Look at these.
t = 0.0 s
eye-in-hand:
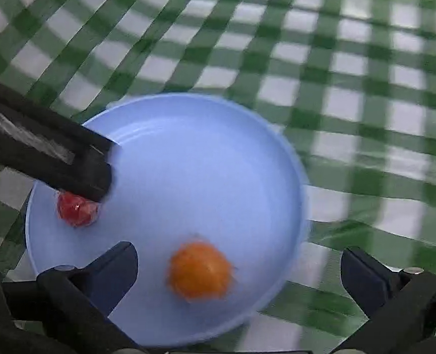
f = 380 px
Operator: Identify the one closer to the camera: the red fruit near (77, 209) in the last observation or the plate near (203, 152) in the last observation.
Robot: red fruit
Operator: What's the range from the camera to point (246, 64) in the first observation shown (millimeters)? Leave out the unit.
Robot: 360
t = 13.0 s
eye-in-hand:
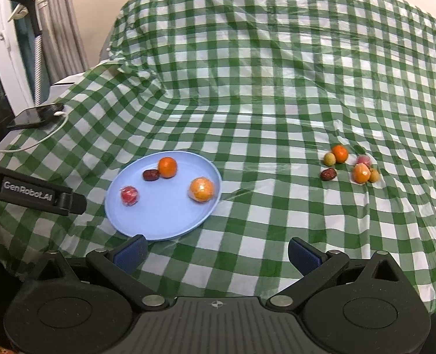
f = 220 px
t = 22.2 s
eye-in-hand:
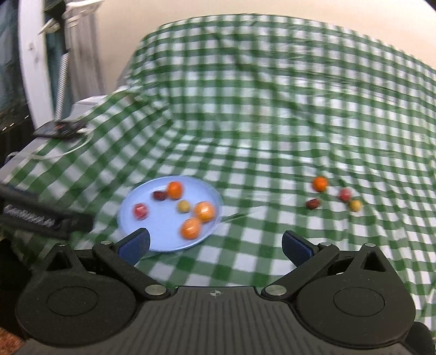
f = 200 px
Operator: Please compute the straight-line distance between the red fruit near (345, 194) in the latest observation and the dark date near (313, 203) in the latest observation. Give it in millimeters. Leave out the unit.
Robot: 97
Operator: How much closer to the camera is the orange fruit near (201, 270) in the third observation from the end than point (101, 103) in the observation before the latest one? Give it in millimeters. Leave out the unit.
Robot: 215
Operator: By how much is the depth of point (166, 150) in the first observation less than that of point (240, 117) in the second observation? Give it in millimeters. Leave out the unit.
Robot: 230
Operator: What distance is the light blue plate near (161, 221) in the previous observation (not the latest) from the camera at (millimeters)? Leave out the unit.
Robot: 321
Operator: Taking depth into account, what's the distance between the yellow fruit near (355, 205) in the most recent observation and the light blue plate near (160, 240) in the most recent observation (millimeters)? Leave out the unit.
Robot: 410
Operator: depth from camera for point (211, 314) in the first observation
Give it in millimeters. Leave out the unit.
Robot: 221
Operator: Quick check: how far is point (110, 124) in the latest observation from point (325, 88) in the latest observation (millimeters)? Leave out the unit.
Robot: 648
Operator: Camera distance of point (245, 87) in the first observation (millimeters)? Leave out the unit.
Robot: 343
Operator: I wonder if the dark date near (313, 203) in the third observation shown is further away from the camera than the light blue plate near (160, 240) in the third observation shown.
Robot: yes
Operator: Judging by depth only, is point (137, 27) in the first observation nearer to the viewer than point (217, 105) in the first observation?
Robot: no
